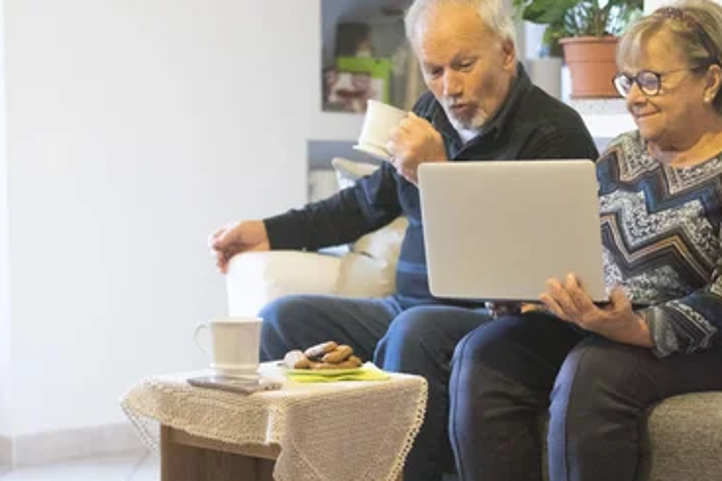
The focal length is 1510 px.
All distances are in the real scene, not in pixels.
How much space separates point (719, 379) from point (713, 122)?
1.43 ft

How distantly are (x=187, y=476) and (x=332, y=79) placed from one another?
269 centimetres

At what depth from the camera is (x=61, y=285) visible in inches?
168

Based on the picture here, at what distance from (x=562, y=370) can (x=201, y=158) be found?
7.57 ft

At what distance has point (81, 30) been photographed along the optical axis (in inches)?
168

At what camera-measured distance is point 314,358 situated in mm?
2434

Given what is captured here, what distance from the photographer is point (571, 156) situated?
280cm

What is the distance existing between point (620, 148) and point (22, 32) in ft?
6.84

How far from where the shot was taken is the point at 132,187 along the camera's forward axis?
14.4 feet

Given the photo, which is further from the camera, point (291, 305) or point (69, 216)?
point (69, 216)

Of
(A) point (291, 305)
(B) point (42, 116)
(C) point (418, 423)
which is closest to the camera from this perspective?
(C) point (418, 423)

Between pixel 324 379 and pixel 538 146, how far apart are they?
27.2 inches

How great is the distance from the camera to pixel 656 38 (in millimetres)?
2526

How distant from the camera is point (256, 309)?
319cm

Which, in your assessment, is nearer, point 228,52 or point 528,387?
point 528,387

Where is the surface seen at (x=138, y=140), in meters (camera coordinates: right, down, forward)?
(-0.64, -0.29, 4.39)

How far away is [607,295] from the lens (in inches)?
92.2

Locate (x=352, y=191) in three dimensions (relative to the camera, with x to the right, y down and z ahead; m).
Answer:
(-0.02, -0.10, 3.17)

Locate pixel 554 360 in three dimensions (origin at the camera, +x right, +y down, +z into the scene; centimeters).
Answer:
(33, 20, 257)

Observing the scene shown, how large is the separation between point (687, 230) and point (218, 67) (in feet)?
7.74

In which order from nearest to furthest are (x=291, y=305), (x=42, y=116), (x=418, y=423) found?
(x=418, y=423) → (x=291, y=305) → (x=42, y=116)

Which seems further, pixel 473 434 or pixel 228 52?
pixel 228 52

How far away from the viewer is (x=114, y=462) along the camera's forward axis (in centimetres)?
422
